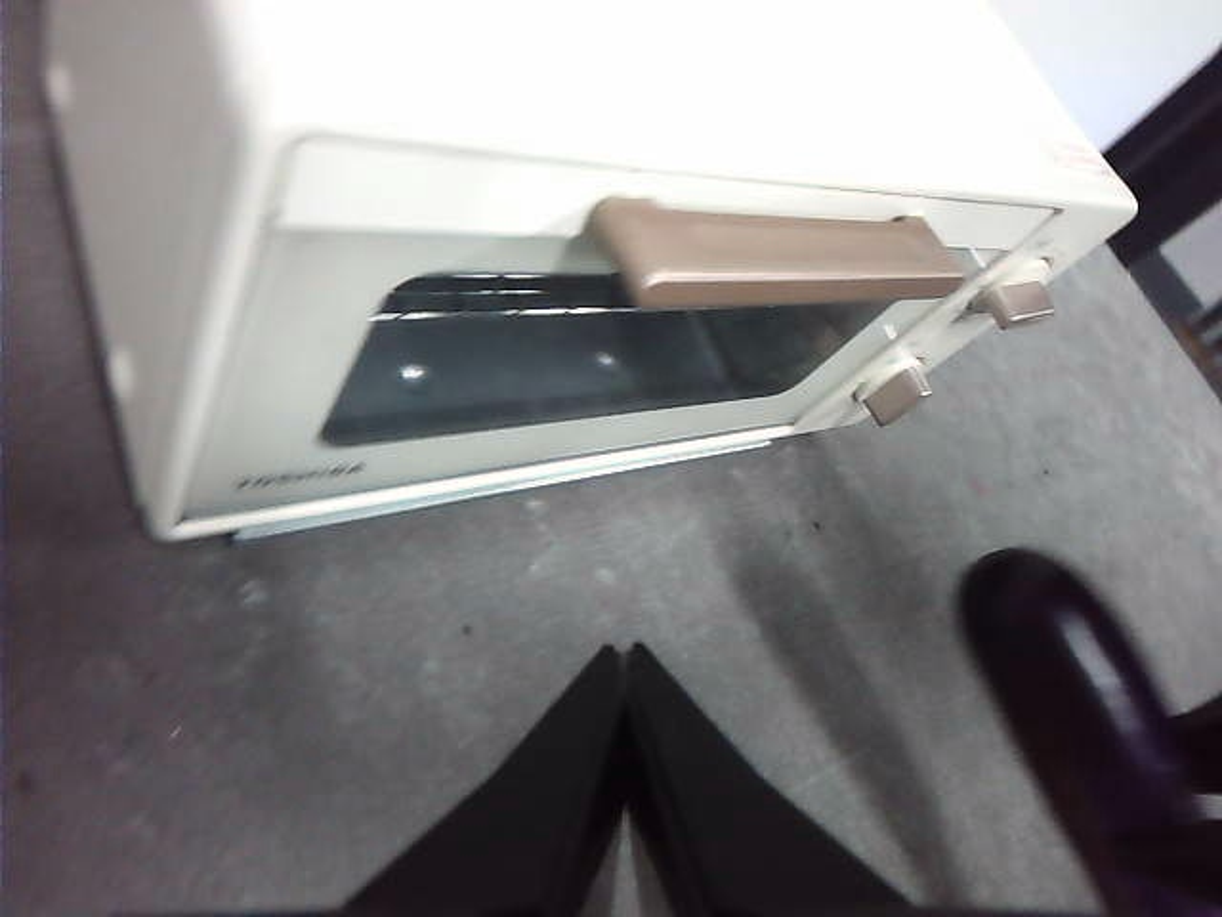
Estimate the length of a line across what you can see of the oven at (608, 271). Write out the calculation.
Actual span ≈ 40.2 cm
Edges: (86, 271), (1066, 271)
Span in the image = 1066 - 86 = 980 px
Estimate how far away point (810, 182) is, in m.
0.240
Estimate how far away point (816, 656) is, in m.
0.427
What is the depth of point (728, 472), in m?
0.465
